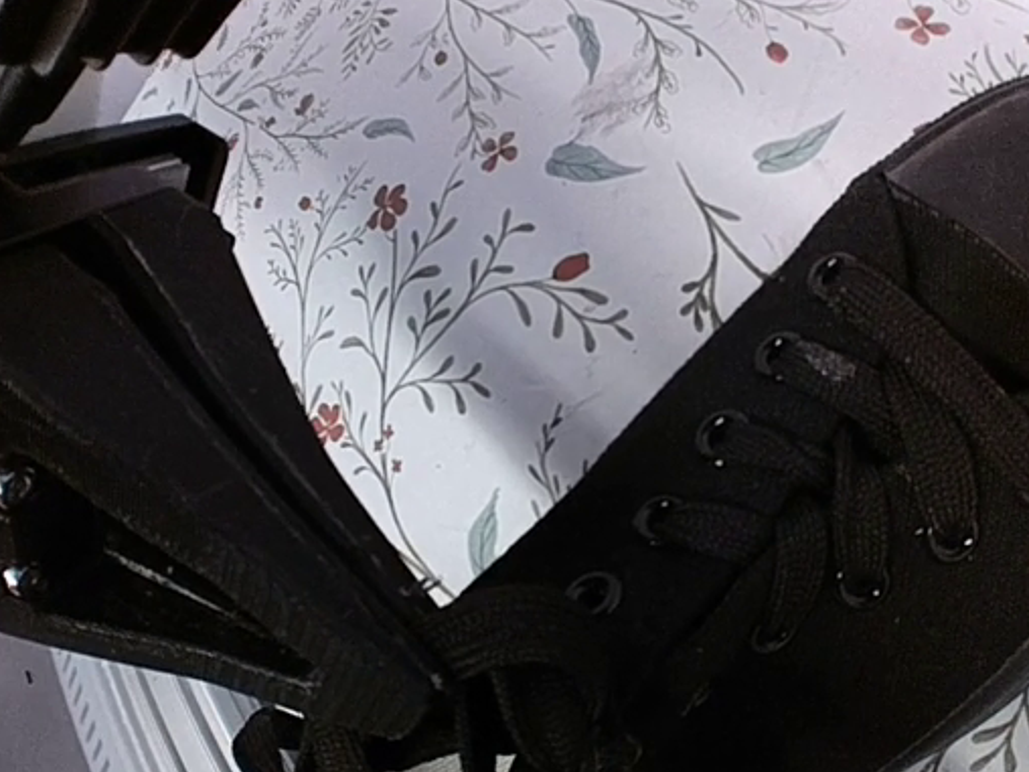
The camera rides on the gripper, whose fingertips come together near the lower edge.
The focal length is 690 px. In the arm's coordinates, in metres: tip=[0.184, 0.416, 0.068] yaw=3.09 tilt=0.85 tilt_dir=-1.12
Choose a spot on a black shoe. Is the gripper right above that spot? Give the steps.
Black shoe: at (906, 477)
Where the gripper would land: (695, 708)
Gap right in the picture ≈ 0.050 m
Gap up in the picture ≈ 0.040 m
Picture right, in the arm's axes = (cos(yaw), sin(yaw)) = (cos(3.09), sin(3.09)) = (-0.999, 0.052)
Picture up, in the arm's axes = (-sin(yaw), cos(yaw)) = (-0.052, -0.999)
Move = gap right × picture right + gap up × picture up = 0.050 × (-0.999, 0.052) + 0.040 × (-0.052, -0.999) = (-0.052, -0.037) m
New position = tip + move = (0.184, 0.416) + (-0.052, -0.037) = (0.132, 0.379) m
Length of the move = √((-0.052)² + (-0.037)²) = 0.064 m
Lined up (within 0.02 m)? 0.064 ≥ 0.02, so no
